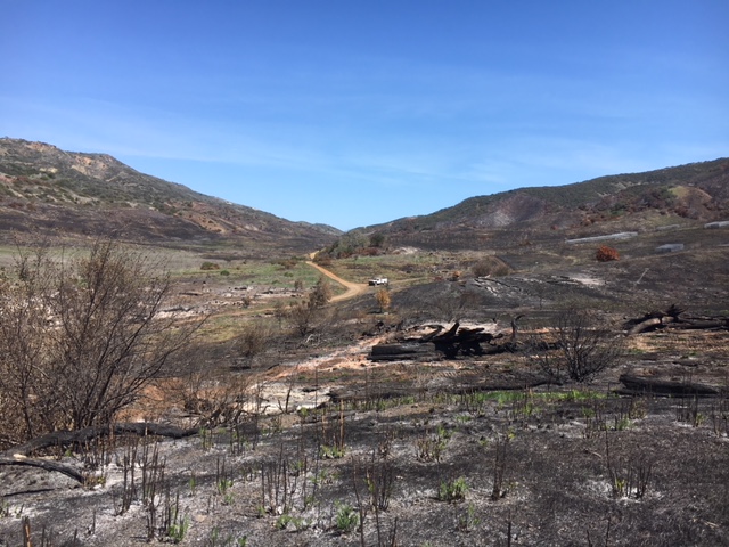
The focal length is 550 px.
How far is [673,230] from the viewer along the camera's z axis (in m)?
56.5

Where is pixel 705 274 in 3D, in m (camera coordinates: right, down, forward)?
(20.78, 0.03, 33.50)

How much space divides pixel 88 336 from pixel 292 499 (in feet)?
15.2

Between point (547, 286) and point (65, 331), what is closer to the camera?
point (65, 331)

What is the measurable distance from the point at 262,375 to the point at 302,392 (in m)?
2.70

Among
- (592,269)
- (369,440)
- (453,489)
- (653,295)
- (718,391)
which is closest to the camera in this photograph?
(453,489)

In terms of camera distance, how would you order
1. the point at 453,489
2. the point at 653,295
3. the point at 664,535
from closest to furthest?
the point at 664,535 < the point at 453,489 < the point at 653,295

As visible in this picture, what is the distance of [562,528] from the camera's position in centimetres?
518

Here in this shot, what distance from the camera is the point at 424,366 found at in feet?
56.2

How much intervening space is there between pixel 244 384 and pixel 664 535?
29.7ft

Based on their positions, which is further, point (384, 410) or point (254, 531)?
point (384, 410)

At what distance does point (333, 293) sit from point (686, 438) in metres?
33.1

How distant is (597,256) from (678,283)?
9.12 meters

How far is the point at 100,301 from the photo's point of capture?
28.4 ft

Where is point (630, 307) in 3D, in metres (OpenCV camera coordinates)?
(12.69, 1.60, 26.23)

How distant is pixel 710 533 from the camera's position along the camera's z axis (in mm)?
4840

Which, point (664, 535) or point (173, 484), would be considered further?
point (173, 484)

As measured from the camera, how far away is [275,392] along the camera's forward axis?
46.4 ft

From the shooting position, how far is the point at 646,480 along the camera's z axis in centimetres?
566

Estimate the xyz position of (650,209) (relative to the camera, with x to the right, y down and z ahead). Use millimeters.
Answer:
(38256, -8594, 73438)

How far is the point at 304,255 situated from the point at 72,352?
67012mm

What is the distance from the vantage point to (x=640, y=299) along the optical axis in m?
29.2

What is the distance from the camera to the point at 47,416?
841cm
